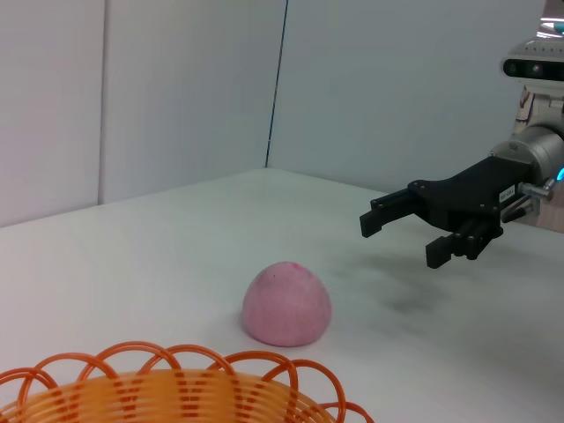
> please estimate depth for the spot at column 50, row 345
[millimeters] Leave out the unit.
330
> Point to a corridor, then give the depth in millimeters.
Not found
> Can you estimate how far the peach at column 288, row 304 is from the spot at column 289, row 110 in millimeters? Leave out the unit.
563
